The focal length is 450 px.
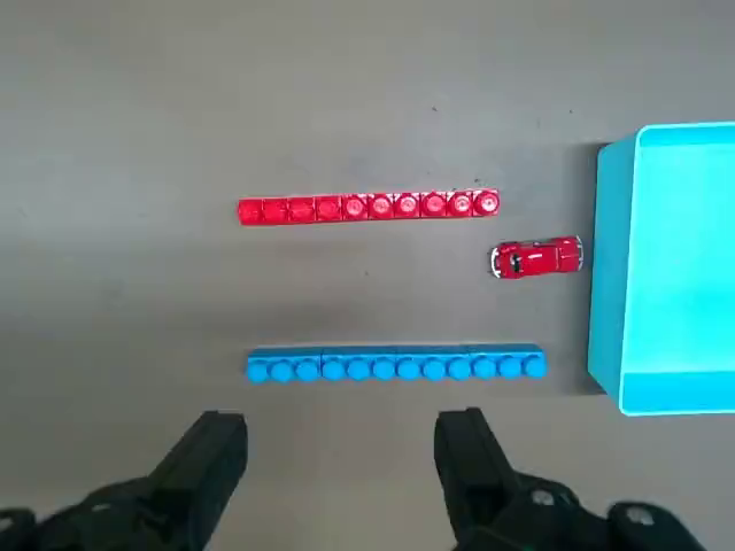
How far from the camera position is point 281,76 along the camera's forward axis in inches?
21.25

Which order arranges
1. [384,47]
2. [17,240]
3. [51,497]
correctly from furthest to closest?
[51,497]
[17,240]
[384,47]

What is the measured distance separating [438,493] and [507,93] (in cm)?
54.6

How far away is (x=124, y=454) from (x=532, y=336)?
1.961ft

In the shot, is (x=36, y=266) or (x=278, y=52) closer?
(x=278, y=52)

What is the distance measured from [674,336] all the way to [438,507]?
40.1 cm

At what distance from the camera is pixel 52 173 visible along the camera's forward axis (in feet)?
1.86

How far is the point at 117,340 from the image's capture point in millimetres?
605

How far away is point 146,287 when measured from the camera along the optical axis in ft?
1.94

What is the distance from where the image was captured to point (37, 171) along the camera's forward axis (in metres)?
0.57

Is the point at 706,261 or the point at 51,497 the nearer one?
the point at 706,261

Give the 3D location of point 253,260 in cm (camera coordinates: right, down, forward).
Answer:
(-15.4, -2.7, 58.1)

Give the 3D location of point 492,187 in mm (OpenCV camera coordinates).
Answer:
(152, -116, 557)

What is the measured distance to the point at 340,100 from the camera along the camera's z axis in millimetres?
543

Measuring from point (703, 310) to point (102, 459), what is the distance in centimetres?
85.4

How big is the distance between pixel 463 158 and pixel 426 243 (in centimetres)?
11.5

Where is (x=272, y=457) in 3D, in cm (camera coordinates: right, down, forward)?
(-14.0, 25.3, 63.0)

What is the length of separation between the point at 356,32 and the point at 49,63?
380 millimetres

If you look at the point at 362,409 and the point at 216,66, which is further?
the point at 362,409

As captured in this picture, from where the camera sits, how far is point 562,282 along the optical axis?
577 mm

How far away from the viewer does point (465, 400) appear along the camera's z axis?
608 mm

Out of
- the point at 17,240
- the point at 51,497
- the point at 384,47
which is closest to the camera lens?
the point at 384,47

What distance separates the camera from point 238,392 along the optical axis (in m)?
0.61
